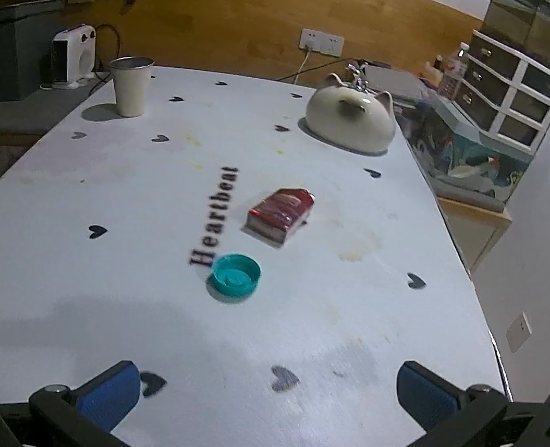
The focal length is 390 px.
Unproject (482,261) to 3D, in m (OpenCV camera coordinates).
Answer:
(0.773, 0.122, 1.298)

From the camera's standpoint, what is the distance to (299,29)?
4.663 ft

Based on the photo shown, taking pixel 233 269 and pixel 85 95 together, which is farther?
pixel 85 95

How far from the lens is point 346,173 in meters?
0.646

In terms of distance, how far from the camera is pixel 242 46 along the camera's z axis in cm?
146.8

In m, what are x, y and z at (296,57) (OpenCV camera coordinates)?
(0.088, -0.682, 1.485)

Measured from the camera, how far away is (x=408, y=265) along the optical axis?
48.5cm

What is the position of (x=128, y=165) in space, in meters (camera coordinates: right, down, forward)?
(-0.221, -0.093, 0.560)

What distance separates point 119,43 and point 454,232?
1515 mm

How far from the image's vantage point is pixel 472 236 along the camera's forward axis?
1.247 meters

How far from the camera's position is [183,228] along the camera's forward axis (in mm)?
465

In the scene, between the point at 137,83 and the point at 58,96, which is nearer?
the point at 137,83

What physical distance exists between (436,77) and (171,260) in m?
1.299

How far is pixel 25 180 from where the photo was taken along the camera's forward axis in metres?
0.496

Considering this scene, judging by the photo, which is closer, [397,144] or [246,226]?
[246,226]

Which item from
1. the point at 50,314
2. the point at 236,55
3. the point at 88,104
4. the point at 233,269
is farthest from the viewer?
the point at 236,55

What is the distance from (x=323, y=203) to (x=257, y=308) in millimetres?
224

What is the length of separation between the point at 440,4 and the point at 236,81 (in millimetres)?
1010

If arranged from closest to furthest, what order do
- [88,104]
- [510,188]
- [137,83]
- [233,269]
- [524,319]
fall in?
[233,269] → [137,83] → [88,104] → [524,319] → [510,188]

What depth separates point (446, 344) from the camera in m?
0.388

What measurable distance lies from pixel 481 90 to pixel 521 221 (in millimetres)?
448

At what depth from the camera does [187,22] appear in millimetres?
1407

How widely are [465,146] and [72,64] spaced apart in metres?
1.434
